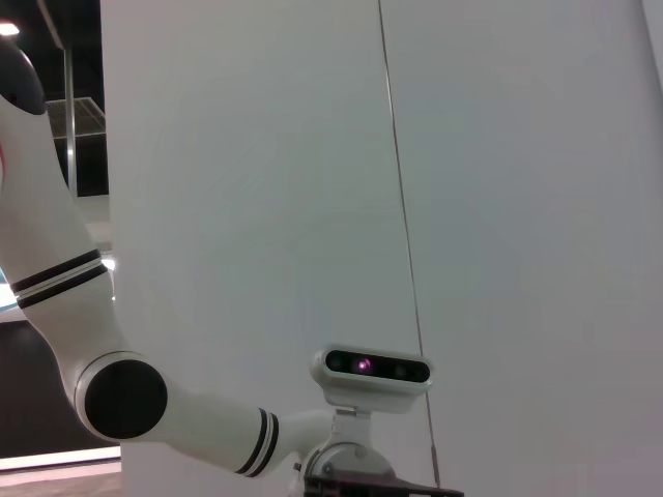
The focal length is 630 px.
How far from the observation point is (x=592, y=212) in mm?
858

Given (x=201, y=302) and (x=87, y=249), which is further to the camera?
(x=201, y=302)

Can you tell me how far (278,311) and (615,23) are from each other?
625 millimetres

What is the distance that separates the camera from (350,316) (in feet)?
2.763

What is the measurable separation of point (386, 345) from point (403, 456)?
14.4cm

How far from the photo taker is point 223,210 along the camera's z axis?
0.862 metres

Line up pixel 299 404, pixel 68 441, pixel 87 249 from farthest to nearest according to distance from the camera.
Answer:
pixel 68 441, pixel 299 404, pixel 87 249

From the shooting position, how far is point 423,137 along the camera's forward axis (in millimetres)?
872

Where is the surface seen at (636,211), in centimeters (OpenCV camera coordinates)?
(40.4, -5.2, 85.8)

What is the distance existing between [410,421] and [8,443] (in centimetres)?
243.6

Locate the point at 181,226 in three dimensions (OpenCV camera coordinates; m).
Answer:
(-0.215, -0.033, 0.861)

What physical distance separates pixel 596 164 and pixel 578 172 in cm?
2.7

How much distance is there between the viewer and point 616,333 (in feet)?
2.741

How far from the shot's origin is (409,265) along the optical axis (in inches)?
33.47

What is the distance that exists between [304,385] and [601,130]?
53.6 centimetres

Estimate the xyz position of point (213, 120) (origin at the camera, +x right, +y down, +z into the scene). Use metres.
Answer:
(-0.174, -0.181, 0.878)

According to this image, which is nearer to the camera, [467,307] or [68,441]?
[467,307]

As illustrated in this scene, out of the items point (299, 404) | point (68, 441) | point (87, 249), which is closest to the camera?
point (87, 249)

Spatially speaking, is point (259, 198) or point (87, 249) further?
point (259, 198)

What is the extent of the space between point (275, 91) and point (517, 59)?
1.125 feet

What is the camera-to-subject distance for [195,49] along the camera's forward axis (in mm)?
890

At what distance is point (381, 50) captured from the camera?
88.8 cm

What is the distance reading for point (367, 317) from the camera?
2.762 ft
